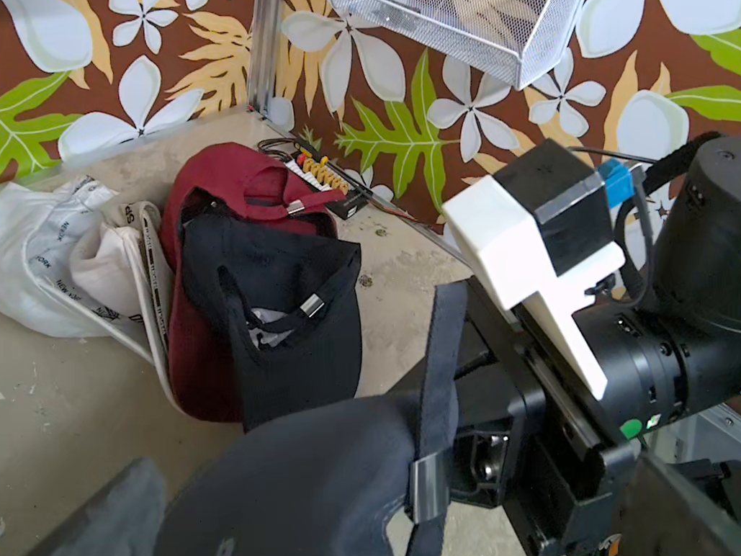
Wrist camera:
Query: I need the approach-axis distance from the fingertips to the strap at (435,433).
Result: 5.7 cm
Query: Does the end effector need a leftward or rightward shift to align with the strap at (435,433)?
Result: Right
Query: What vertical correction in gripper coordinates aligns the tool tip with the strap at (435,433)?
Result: Down by 5.4 cm
